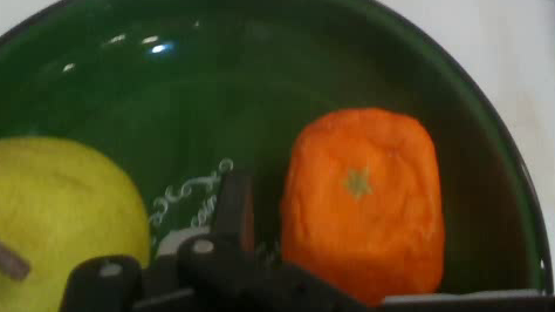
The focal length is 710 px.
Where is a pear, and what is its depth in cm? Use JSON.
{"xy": [9, 235], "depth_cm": 18.3}
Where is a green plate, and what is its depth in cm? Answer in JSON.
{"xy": [213, 52], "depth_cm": 28.9}
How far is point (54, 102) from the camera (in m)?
0.273
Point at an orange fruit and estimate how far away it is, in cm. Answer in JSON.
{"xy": [364, 201], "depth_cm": 21.4}
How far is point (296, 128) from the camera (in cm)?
27.8
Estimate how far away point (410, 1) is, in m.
0.309
